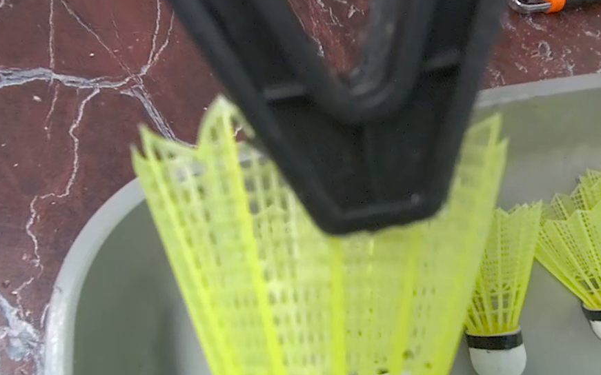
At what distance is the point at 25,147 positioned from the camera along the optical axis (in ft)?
0.785

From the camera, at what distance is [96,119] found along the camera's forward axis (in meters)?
0.251

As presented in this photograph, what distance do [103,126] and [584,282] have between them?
25.8 cm

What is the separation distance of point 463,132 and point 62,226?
0.719ft

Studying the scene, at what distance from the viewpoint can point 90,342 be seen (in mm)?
158

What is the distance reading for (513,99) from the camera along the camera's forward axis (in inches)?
8.74

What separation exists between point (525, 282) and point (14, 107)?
0.264m

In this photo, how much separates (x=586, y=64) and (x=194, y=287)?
364mm

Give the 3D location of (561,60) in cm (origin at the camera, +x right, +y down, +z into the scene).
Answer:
(19.2, -8.6, 33.1)

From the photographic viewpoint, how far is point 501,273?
203 millimetres

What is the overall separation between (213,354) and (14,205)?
19.9cm

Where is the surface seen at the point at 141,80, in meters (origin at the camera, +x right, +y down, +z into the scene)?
(-0.086, -0.054, 0.265)

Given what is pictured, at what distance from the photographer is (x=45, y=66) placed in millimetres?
260

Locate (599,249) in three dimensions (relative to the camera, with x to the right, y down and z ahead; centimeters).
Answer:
(14.7, 2.8, 21.6)

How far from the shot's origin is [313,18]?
30.6 centimetres

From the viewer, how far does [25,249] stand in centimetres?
21.9

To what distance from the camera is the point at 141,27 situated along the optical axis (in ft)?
0.919

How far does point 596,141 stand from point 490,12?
28.2cm
